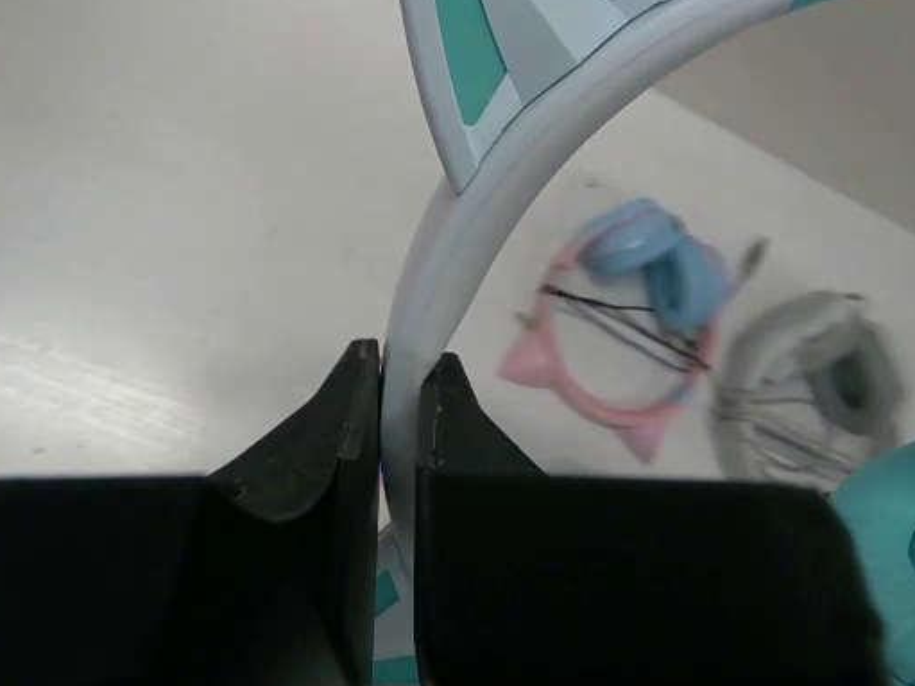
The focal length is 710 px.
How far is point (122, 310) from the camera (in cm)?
51.7
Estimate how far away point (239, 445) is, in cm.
52.3
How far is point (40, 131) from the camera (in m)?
0.526
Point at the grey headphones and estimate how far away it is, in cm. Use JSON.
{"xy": [815, 346], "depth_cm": 63.2}
